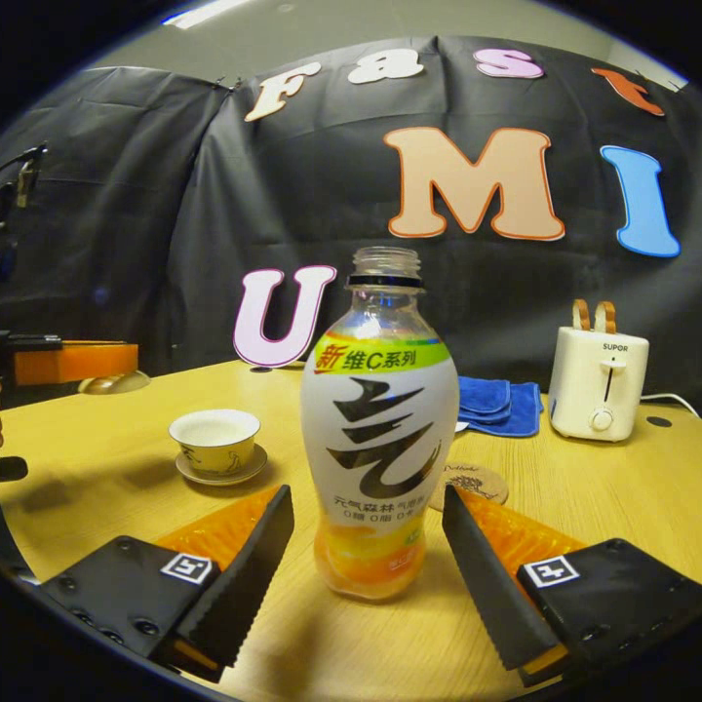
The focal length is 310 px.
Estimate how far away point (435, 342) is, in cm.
10.7
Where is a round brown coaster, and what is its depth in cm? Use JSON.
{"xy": [469, 476], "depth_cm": 25.9}
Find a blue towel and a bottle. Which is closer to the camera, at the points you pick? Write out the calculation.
Blue towel: pixel (521, 425), depth ≈ 36.6 cm
Bottle: pixel (378, 371), depth ≈ 9.5 cm
Depths: 9.5 < 36.6
Closer: bottle
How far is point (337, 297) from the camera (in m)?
0.696
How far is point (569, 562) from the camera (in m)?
0.057
